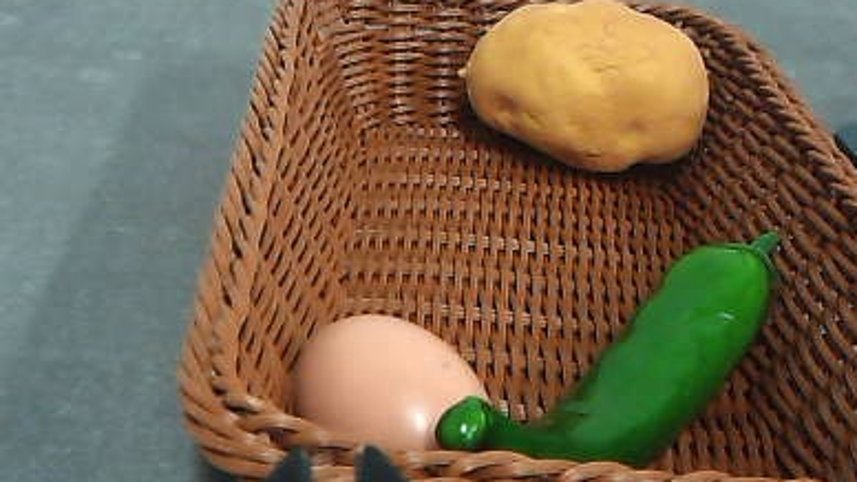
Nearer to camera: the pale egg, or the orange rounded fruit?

The pale egg.

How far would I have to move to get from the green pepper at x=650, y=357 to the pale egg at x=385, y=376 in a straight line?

8.2 centimetres.

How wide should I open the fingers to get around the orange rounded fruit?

6.4 centimetres.

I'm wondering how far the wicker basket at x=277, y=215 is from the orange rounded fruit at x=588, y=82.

14.9 centimetres.

